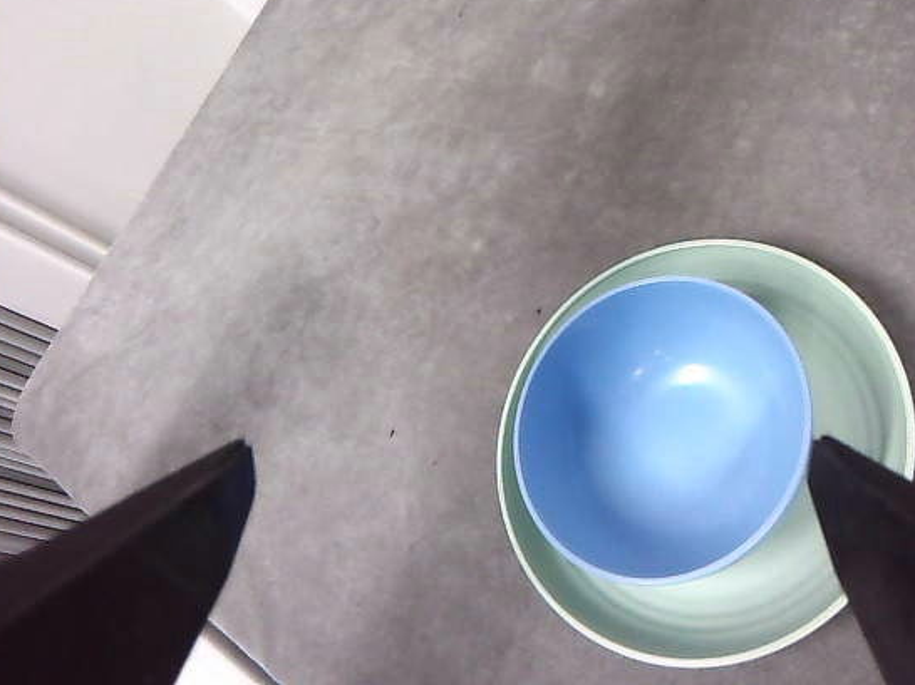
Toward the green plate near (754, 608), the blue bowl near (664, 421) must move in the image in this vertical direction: down.
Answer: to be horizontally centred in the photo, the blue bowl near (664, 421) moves left.
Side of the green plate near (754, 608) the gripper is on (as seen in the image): left
